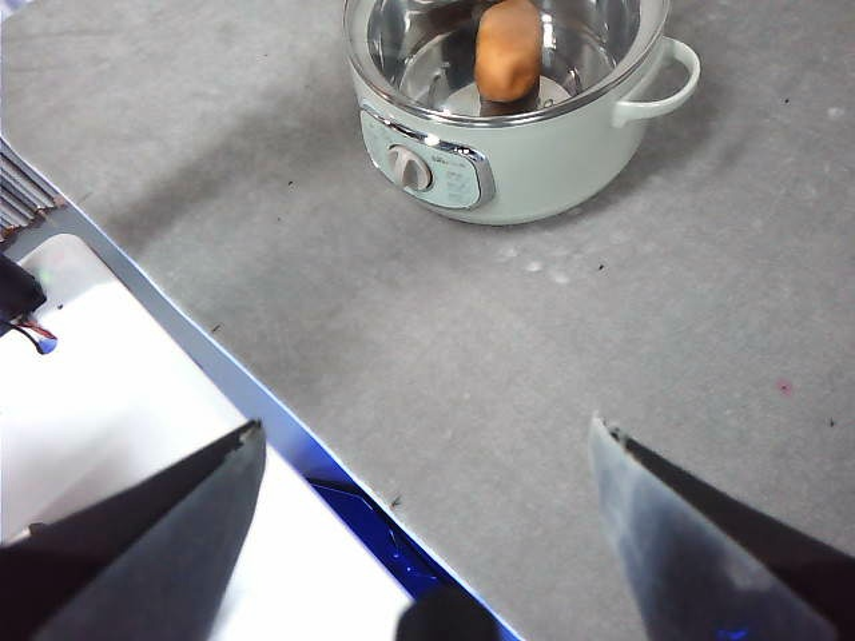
- fingertip closer (the pot handle or the lumpy orange-brown potato): pot handle
